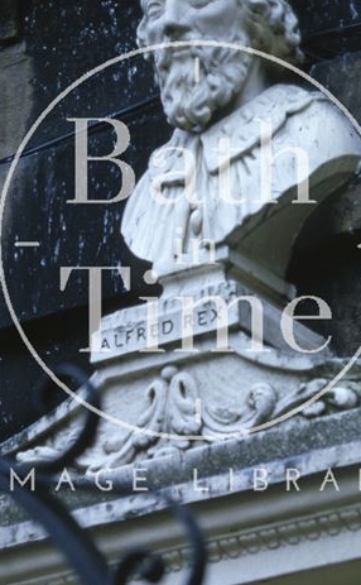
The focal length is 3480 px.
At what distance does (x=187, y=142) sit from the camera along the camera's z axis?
9.85m

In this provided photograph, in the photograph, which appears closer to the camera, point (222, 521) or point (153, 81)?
point (222, 521)

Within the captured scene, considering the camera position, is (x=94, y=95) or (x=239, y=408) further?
(x=94, y=95)

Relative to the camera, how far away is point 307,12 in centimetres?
1037

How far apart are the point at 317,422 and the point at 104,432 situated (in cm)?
78

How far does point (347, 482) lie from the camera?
28.0 ft

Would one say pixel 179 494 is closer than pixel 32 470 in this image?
No

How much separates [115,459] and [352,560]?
0.99 metres

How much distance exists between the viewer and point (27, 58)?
1126 cm

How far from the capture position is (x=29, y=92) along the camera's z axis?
1114cm

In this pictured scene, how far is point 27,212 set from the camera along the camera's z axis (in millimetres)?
10849

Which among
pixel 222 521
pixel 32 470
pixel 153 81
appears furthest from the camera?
pixel 153 81

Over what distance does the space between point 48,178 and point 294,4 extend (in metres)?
1.02

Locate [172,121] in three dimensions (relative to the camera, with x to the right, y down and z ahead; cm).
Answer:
(-2, -48, 985)

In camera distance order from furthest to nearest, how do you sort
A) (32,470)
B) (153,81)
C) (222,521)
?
1. (153,81)
2. (222,521)
3. (32,470)

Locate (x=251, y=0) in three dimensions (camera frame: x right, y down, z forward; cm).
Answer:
(20, -82, 978)

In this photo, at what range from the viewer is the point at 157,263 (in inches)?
378

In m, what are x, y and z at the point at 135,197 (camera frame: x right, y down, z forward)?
(-0.13, -0.27, 9.96)

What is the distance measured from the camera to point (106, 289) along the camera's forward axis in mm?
10284

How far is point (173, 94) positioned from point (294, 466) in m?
1.59

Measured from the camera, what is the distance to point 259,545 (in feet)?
28.4

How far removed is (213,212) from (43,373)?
1128 millimetres

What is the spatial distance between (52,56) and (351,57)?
143 cm
